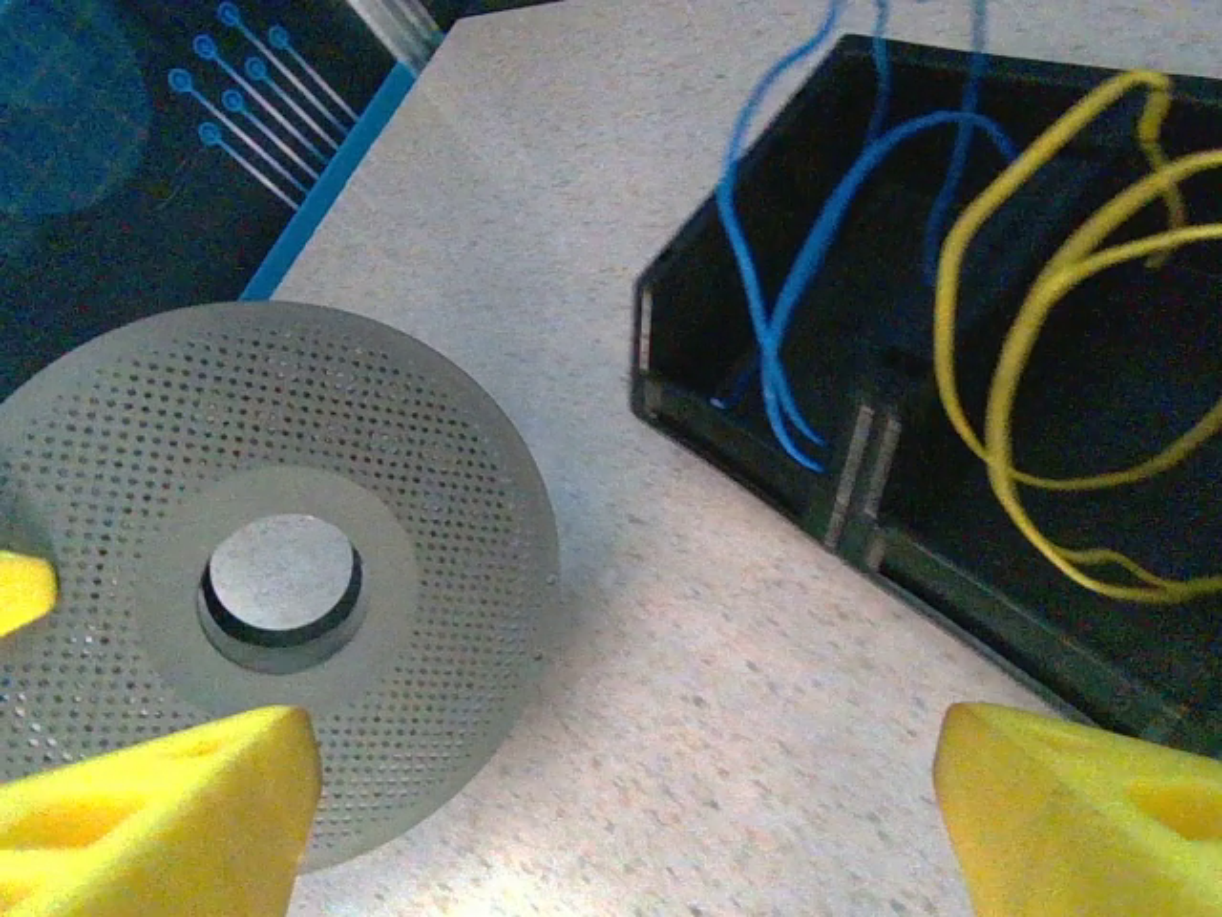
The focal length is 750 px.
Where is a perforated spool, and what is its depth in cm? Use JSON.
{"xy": [205, 419], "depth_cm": 23.8}
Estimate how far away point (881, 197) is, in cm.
36.1
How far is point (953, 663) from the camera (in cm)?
26.3
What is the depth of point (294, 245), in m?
0.70
